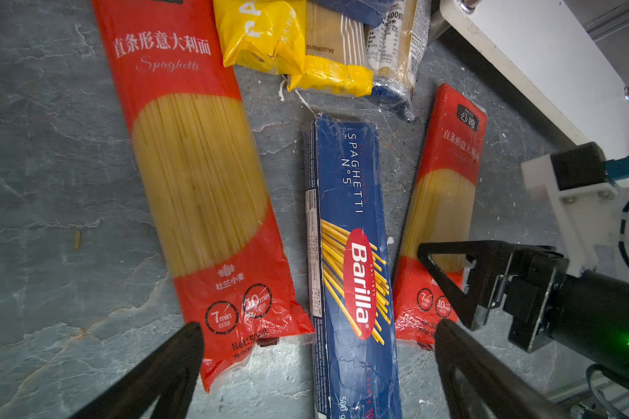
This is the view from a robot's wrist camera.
The gripper should back off from the red-ended spaghetti bag near (196, 154); which way should it move sideways?
Right

From the gripper's fingertips, is the yellow bag near (262, 28) at most 400 mm away in a straight line?
Yep

State whether the red-ended spaghetti bag near (196, 154) lies to the right or left of the long Barilla box near (349, 288) as seen in the image.
Left

relative to the red-ended spaghetti bag near (196, 154), is the long Barilla box near (349, 288) down or up in the photo
Down

Would the fingertips overshoot the red-ended spaghetti bag near (196, 154) if the gripper advanced 40 mm?
Nope

